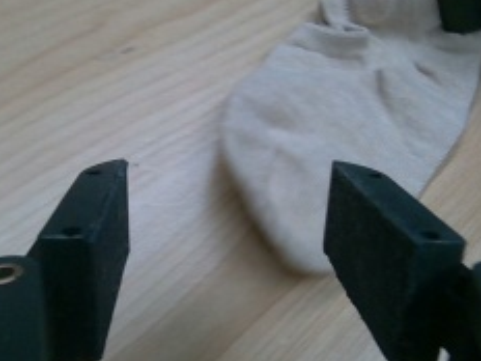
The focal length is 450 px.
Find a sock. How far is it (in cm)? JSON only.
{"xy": [357, 94], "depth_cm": 19.3}
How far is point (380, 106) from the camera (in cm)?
19.2
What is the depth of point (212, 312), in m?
0.140
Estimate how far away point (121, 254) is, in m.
0.095
